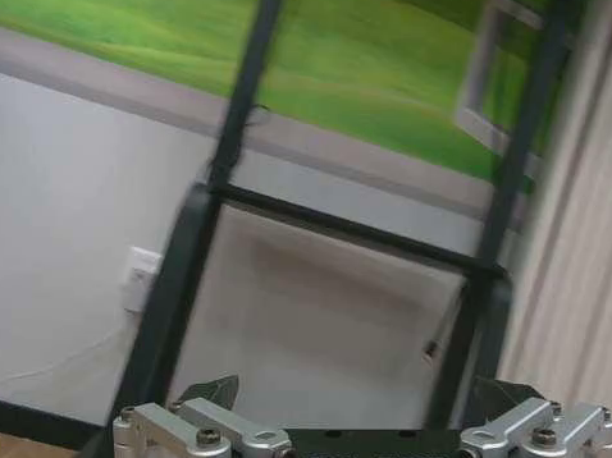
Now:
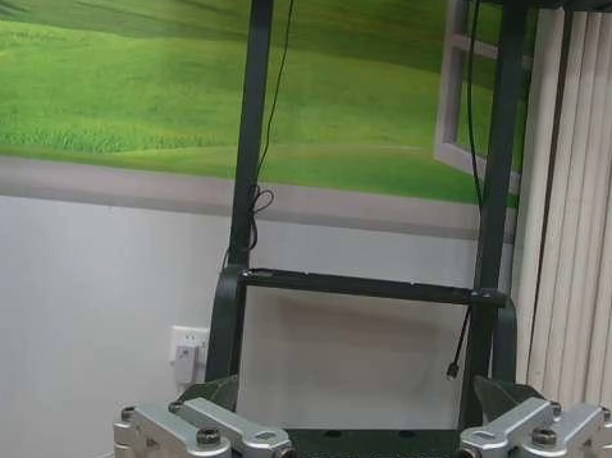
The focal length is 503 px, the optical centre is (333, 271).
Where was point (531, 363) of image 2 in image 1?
[520, 356]
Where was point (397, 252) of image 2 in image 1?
[393, 216]
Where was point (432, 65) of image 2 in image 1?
[467, 23]
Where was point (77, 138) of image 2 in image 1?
[67, 20]
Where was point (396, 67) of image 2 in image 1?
[430, 15]
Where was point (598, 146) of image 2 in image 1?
out of view
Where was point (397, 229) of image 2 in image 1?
[398, 191]
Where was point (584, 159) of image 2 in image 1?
out of view
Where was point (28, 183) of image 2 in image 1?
[3, 57]
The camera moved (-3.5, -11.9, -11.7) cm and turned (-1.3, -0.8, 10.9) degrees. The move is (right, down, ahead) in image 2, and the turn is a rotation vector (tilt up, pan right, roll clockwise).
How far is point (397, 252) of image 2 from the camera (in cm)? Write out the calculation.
Match in image 1: (393, 216)
Lens distortion: small
Corrected for the turn = (393, 216) rotated by (1.3, 0.8, -10.9) degrees = (388, 193)
Shift in y = 193 - 252 = -59 px
Pixels from centre = 193 - 271 = -78 px
Depth = (focal length * move down - pixels from centre * move ahead) / shift = (503 * (-11.9) - (-78) * (-11.7)) / (-59) = (-5985.7 - 912.6) / (-59) = -6898.3 / (-59) = 116.9 cm
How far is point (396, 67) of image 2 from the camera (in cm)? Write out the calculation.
Match in image 1: (430, 15)
Lens distortion: small
Corrected for the turn = (430, 15) rotated by (1.3, 0.8, -10.9) degrees = (386, -15)
Shift in y = -15 - 67 = -82 px
Pixels from centre = -15 - 271 = -286 px
Depth = (focal length * move down - pixels from centre * move ahead) / shift = (503 * (-11.9) - (-286) * (-11.7)) / (-82) = (-5985.7 - 3346.2) / (-82) = -9331.9 / (-82) = 113.8 cm
